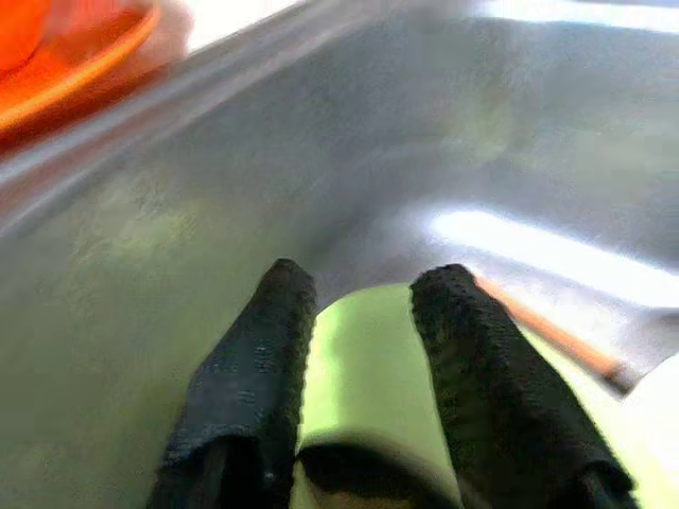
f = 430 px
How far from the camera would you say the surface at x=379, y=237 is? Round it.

0.31 m.

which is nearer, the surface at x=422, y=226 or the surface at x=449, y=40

The surface at x=449, y=40.

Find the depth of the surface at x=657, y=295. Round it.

0.28 m.

